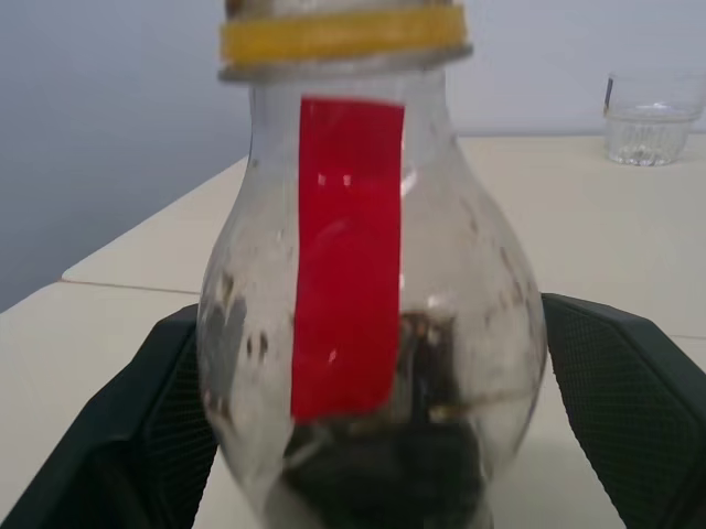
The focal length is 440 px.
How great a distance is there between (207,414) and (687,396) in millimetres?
70

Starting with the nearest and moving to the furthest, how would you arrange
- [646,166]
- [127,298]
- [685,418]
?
1. [685,418]
2. [127,298]
3. [646,166]

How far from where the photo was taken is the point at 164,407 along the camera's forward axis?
0.203 ft

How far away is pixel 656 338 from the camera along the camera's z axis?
0.068m

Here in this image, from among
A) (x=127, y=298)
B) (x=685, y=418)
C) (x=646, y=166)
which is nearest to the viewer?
(x=685, y=418)

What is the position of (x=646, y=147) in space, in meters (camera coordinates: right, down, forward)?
(0.269, -0.110, 0.394)

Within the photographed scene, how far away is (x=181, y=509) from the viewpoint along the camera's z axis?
0.217ft

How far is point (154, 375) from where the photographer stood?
64mm

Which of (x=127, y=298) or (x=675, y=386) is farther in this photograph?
(x=127, y=298)

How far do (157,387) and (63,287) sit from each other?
0.277m

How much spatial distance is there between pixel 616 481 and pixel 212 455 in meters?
0.068

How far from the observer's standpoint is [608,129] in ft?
1.386

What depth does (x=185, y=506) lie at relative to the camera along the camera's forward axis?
0.222 ft

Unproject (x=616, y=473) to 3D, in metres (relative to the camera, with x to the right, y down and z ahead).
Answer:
(0.043, 0.034, 0.070)

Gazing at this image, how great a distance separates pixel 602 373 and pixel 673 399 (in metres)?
0.014

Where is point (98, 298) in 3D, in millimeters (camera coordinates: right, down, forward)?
(-159, 20, 270)

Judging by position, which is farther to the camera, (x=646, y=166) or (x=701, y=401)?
(x=646, y=166)

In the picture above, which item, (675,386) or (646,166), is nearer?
(675,386)

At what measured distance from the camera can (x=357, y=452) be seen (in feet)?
0.225

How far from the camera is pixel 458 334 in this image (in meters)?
0.070

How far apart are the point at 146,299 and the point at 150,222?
134mm

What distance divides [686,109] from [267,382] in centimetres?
45.8

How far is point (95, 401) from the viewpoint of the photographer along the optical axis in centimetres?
6.1
